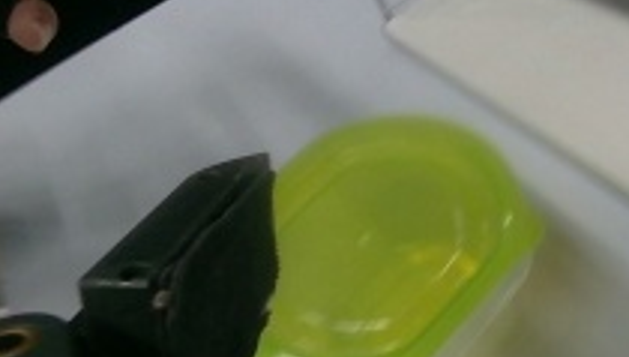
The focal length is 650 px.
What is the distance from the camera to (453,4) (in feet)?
1.183

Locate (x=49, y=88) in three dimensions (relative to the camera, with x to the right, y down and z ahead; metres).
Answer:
(-0.193, -0.067, 0.527)

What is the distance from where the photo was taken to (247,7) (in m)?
0.490

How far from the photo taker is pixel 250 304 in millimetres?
89

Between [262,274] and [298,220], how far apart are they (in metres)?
0.143

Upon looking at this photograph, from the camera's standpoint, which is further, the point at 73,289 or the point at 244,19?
the point at 244,19

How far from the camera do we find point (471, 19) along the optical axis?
344 mm

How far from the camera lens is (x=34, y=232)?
40.9 cm

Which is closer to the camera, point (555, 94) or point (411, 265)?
point (411, 265)

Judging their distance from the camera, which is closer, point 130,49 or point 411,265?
point 411,265

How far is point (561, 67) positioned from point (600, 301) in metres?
0.119

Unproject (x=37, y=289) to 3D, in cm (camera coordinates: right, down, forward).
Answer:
(-14.1, 5.8, 37.2)

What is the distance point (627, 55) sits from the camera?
278 millimetres

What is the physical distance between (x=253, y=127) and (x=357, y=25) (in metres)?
0.095

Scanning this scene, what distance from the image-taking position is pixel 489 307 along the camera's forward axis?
0.594 ft

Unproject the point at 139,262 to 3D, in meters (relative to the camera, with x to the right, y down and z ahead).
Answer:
(-0.018, 0.009, 0.072)

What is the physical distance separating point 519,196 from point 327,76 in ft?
0.691

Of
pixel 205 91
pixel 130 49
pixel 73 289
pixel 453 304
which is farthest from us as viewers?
pixel 130 49

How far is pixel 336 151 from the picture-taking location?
0.795 ft

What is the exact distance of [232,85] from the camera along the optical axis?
42.6 cm

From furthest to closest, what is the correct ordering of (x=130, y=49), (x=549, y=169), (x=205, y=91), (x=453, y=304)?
1. (x=130, y=49)
2. (x=205, y=91)
3. (x=549, y=169)
4. (x=453, y=304)

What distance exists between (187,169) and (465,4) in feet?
0.599

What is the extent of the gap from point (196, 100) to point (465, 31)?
18.1 cm
